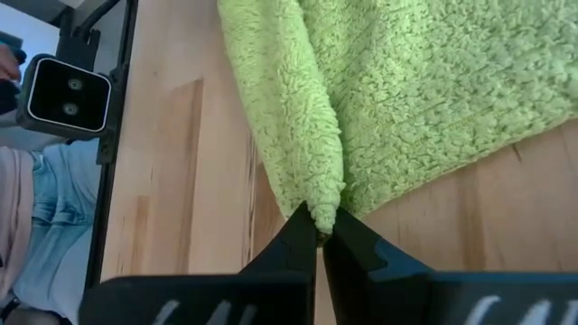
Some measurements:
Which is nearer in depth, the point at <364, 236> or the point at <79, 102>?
the point at <364, 236>

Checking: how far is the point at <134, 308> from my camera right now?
approximately 3.6 cm

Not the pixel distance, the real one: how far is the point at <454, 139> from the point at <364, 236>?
approximately 4.9 cm

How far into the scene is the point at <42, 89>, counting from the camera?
approximately 19.4 cm

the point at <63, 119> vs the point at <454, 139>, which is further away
the point at <63, 119>

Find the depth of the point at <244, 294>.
approximately 3.5 cm

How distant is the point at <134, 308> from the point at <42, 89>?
approximately 22.7 cm

